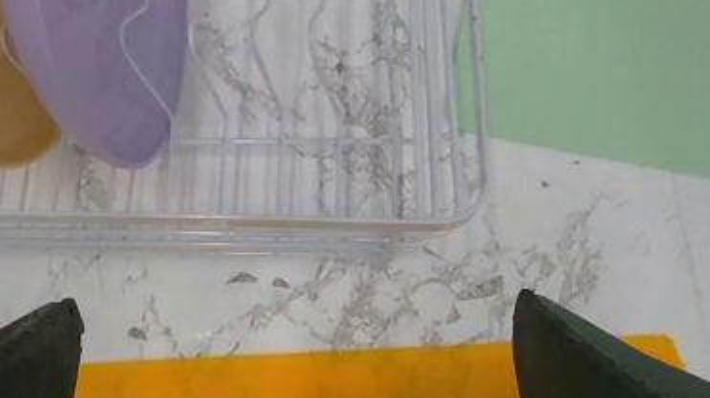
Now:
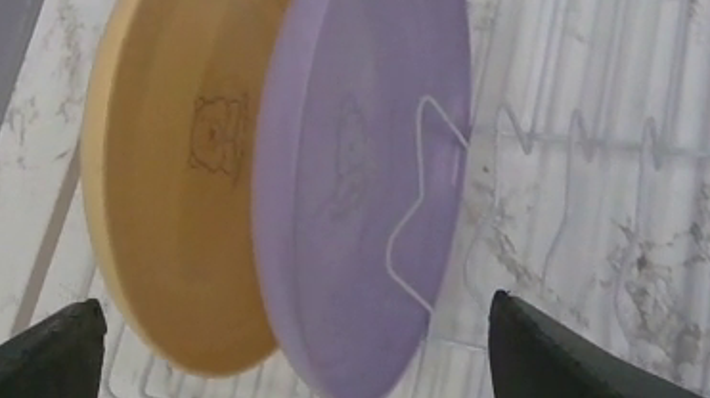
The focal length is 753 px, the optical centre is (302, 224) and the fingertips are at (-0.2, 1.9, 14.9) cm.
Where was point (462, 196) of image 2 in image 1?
[187, 26]
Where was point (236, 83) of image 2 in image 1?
out of view
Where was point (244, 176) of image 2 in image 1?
out of view
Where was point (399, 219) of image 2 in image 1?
[129, 14]
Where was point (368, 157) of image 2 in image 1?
out of view
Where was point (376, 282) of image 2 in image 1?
[119, 69]
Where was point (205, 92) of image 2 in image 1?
out of view
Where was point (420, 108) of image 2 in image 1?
out of view
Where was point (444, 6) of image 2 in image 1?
out of view
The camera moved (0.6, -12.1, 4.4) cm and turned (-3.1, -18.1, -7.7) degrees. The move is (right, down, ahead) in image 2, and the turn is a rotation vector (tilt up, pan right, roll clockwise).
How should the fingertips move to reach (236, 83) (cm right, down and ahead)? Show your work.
Same point in image 1: out of view, so can't triangulate
Depth: about 33.3 cm
Right of the camera = (x - centre x) * depth / focal length = (236 - 302) * 33.3 / 753 = -2.9 cm
Down from the camera = (y - centre y) * depth / focal length = (83 - 224) * 33.3 / 753 = -6.2 cm
Offset = (right, down, depth) - fingertips = (-2.9, -6.2, 33.3) - (-0.2, 1.9, 14.9) = (-2.7, -8.1, 18.4) cm
Is that point where the fingertips would close? no
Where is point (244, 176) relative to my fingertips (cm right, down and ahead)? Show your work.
Same point in image 1: out of view, so can't triangulate
Depth: about 35.1 cm
Right of the camera = (x - centre x) * depth / focal length = (244 - 302) * 35.1 / 753 = -2.7 cm
Down from the camera = (y - centre y) * depth / focal length = (176 - 224) * 35.1 / 753 = -2.2 cm
Offset = (right, down, depth) - fingertips = (-2.7, -2.2, 35.1) - (-0.2, 1.9, 14.9) = (-2.5, -4.1, 20.2) cm
Is that point where the fingertips would close? no
